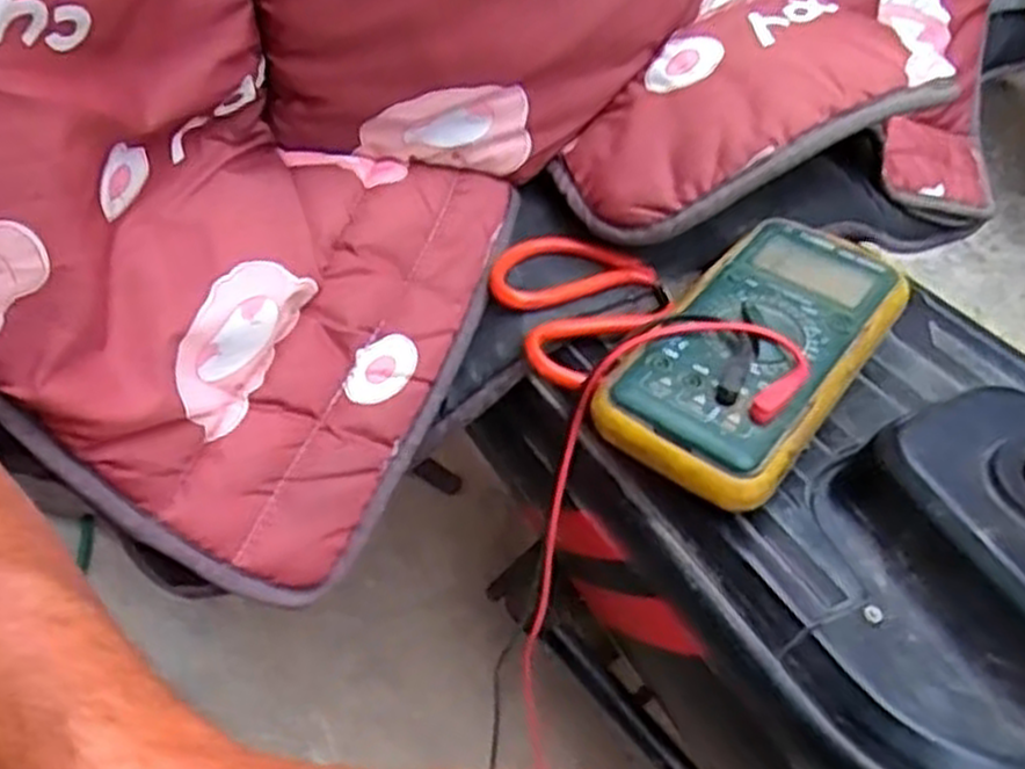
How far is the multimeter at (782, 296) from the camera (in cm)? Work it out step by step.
Edge pixels: (833, 235), (661, 474)
True span: about 15.0 cm
Span in pixels = sqrt((833 - 661)^2 + (474 - 235)^2) = 294 px
Focal length: about 930 px
Depth = focal length * true span / span in pixels = 930 * 15.0 / 294 = 47.4 cm
